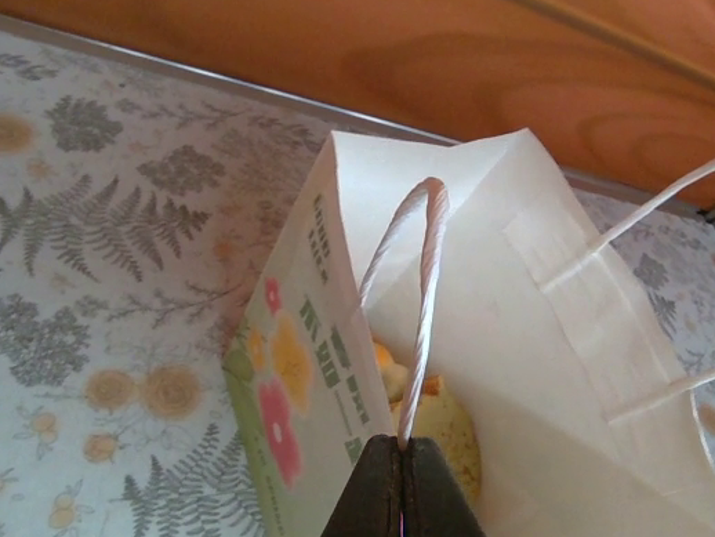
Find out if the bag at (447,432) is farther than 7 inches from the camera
yes
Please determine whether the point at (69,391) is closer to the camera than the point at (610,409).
no
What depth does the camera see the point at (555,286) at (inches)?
10.7 inches
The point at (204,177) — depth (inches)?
19.7 inches
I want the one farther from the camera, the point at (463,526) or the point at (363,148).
the point at (363,148)
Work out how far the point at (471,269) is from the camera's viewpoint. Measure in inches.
12.5 inches
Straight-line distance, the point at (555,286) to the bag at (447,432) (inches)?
5.2 inches
